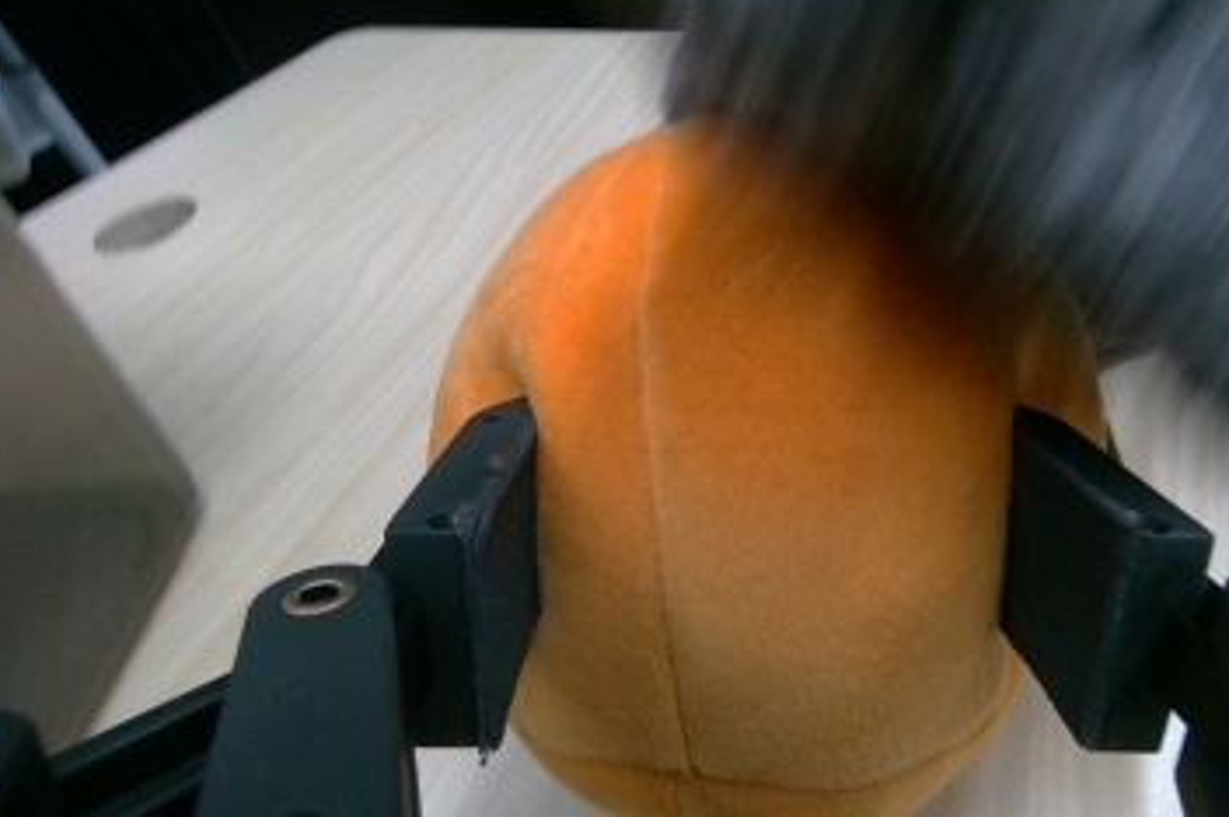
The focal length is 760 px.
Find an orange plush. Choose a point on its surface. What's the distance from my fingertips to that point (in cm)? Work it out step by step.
Where the fingertips would meet: at (756, 448), depth ≈ 11.4 cm
Orange plush: at (776, 375), depth ≈ 8.1 cm
Ahead = object depth − fingertip depth = 8.1 − 11.4 = -3.3 cm
Right of the fingertips ≈ -0.1 cm
Down from the fingertips ≈ -1.0 cm
Distance = √(ahead² + right² + down²) = √((-3.3)² + (-0.1)² + (-1.0)²) = 3.4 cm
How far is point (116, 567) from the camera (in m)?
0.21
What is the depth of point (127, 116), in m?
2.04
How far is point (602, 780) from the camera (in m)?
0.09
